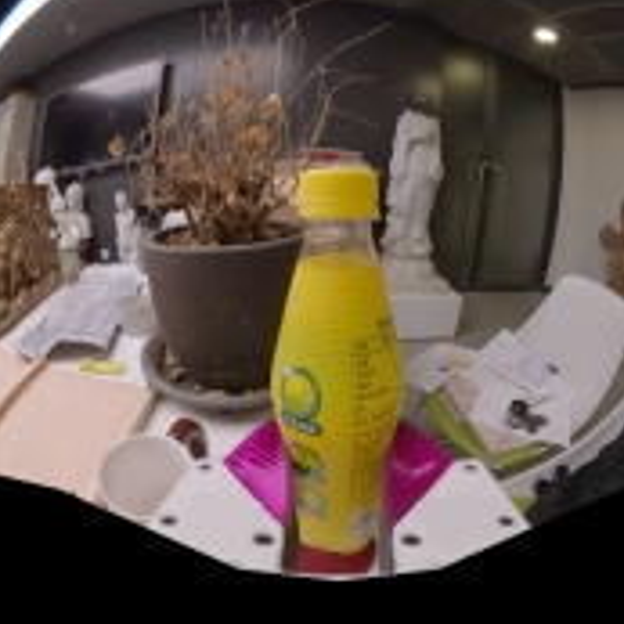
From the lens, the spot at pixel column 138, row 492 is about 214 mm away.
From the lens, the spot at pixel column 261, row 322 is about 360 mm away.
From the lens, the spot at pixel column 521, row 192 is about 2591 mm away.
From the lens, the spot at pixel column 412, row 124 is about 1728 mm away.
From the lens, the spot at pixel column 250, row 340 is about 364 mm away.
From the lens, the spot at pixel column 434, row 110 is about 2201 mm away.
